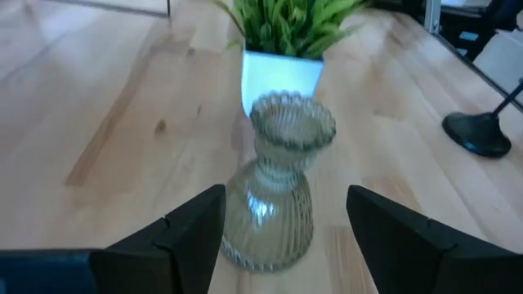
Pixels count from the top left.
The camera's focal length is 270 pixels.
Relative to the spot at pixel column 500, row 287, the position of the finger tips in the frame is higher.
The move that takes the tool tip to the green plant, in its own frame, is 0.3 inches to the right, 2.9 inches up and 4.5 inches forward.
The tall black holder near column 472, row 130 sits 11.2 inches from the camera.
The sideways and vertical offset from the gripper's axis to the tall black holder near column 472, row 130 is 8.5 inches to the right and 0.9 inches down.
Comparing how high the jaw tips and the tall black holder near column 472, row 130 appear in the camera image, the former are lower.
